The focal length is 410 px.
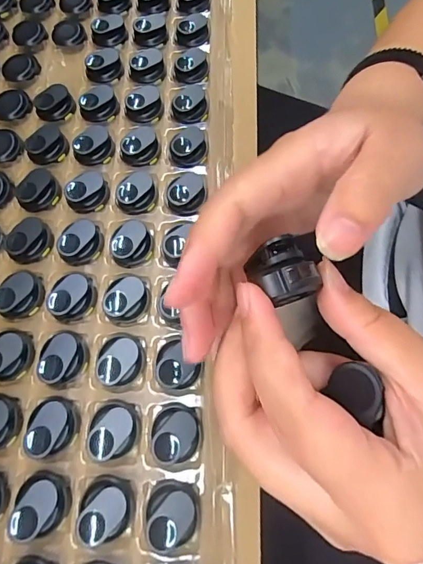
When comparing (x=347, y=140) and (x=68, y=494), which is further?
(x=68, y=494)

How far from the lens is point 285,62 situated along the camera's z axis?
1.090m

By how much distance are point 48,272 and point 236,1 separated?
0.945ft

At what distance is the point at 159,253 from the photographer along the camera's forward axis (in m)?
0.294

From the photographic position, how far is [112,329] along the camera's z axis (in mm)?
281

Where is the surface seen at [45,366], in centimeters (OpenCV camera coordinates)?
(-10.1, 4.5, 26.6)

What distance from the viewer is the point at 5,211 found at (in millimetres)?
291

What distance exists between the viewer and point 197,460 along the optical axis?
275mm

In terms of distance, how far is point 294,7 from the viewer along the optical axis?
1.133m

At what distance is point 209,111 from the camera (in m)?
0.302

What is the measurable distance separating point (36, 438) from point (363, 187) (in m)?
0.223

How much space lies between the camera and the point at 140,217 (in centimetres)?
29.0

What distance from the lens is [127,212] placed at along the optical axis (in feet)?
0.956

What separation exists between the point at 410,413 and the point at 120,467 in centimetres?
17.3

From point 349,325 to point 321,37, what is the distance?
122.4cm

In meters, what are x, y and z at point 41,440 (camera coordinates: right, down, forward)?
(-0.097, 0.082, 0.261)

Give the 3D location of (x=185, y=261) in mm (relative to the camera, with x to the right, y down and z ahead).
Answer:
(-10, -10, 149)

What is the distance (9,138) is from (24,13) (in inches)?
5.08
